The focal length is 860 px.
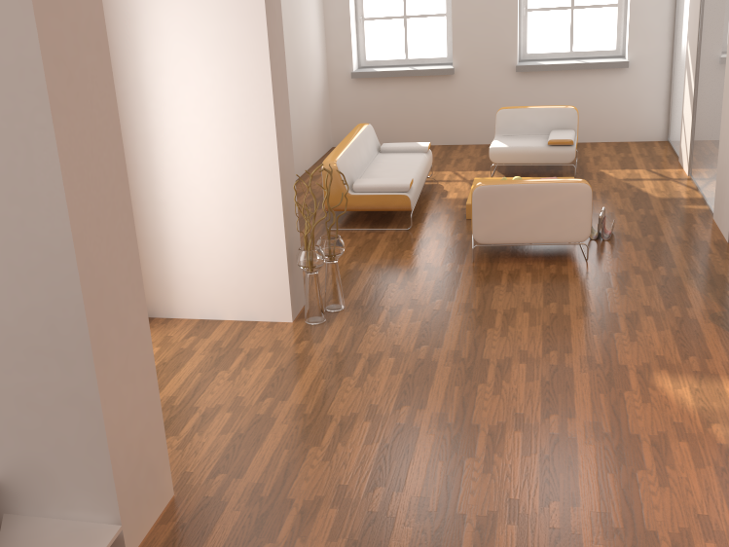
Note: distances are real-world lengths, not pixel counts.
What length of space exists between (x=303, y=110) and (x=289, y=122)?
4.49 m

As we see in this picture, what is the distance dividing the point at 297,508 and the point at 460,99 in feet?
26.5

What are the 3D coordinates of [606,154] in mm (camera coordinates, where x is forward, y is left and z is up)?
(10401, -2873, 1418)

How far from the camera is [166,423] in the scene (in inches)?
189

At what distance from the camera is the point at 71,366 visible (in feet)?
11.1

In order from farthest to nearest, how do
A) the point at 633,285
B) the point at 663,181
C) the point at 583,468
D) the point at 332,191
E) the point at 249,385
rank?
the point at 663,181
the point at 332,191
the point at 633,285
the point at 249,385
the point at 583,468

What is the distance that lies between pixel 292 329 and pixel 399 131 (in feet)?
20.0

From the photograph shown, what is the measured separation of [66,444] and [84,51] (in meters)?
1.59

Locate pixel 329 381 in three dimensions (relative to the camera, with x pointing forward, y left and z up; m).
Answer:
(5.19, 0.21, -0.65)

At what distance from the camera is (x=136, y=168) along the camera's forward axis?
5.90m

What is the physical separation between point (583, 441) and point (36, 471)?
263cm

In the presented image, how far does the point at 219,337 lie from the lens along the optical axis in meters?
5.89

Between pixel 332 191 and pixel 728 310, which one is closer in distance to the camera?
pixel 728 310

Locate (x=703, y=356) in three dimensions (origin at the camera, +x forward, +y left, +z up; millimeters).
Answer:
(5269, -2017, -496)

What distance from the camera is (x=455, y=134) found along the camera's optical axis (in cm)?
1137

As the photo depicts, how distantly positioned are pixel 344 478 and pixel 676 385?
202 cm

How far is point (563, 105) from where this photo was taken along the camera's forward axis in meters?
9.91

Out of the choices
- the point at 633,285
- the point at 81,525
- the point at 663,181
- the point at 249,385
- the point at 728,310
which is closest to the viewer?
the point at 81,525

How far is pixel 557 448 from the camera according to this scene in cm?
439

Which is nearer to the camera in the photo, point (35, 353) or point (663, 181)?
point (35, 353)

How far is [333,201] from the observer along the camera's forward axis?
7990mm

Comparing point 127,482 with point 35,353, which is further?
point 127,482

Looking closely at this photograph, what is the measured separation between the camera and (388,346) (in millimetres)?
5607
